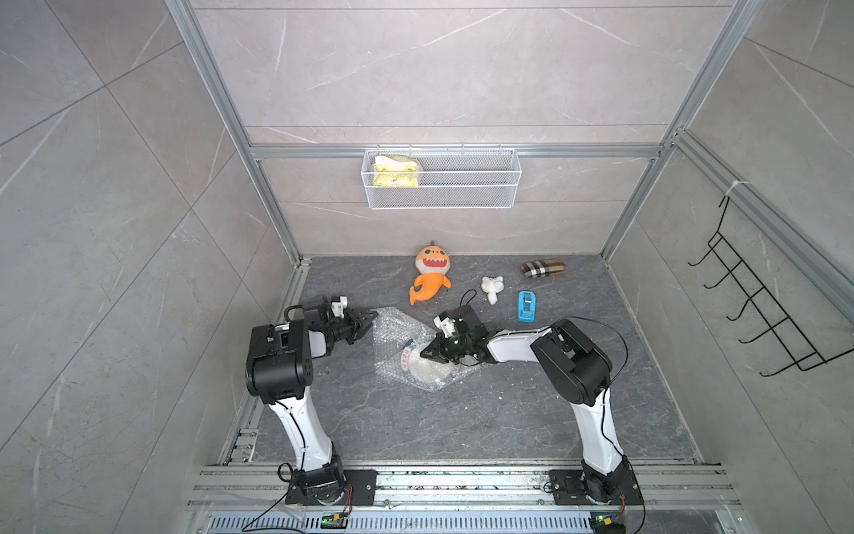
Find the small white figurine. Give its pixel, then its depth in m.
(492, 286), 1.093 m
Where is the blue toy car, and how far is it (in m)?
(528, 304), 1.034 m
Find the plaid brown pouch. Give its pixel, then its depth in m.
(542, 268), 1.143 m
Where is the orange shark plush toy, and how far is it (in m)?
(432, 261), 1.101 m
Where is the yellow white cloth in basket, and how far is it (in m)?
(391, 171), 0.888 m
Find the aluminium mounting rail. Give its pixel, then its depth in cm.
(211, 487), 76.6 cm
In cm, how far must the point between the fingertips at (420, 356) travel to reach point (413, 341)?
4.9
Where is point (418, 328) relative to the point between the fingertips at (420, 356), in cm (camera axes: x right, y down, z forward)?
-0.9, -8.0, 1.7
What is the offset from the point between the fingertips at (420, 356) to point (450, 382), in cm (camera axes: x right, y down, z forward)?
8.3, 6.0, -5.5
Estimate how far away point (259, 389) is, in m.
0.529
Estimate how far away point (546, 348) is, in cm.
56.6
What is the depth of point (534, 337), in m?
0.618
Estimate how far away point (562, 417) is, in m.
0.857
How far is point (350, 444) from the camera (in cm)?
81.7
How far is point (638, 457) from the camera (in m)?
0.803
